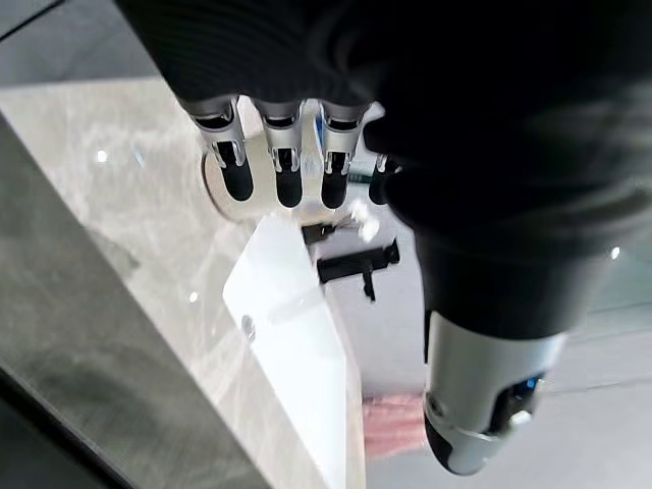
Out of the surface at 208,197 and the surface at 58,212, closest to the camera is the surface at 58,212.
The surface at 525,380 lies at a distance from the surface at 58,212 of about 24cm.
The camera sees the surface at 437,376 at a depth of 10cm.
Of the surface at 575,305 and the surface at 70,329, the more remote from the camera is the surface at 70,329.
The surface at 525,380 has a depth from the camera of 9cm.
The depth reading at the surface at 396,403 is 92cm.
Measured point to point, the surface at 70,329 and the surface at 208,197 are 15cm apart.
